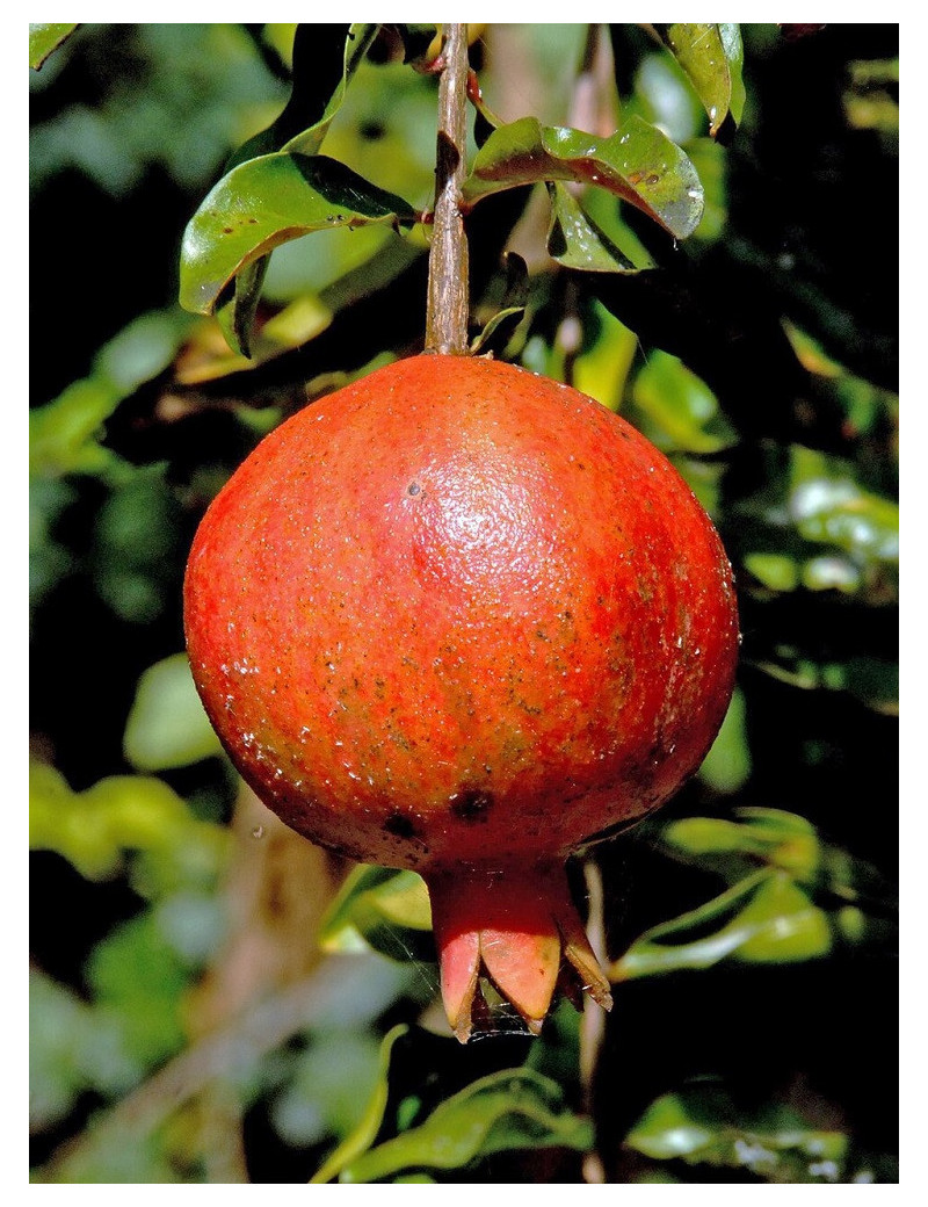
Compute the depth of the pomegranate stem attachment in camera coordinates. Estimated at 0.324 metres.
How far is the pomegranate from me, looking through this camera? That's 0.281 metres.
Tell me the distance from the viewpoint to the spot at pixel (71, 778). Roughly 0.486 metres from the viewpoint.
How far back from the lens is the spot at pixel (624, 590)? The spot at pixel (624, 590) sits about 0.290 metres away.
The pomegranate stem attachment near (449, 207) from the pomegranate near (465, 648), distance? Somewhere around 0.084 metres.
What's the camera depth reading for the spot at pixel (727, 861)? Close to 0.431 metres.
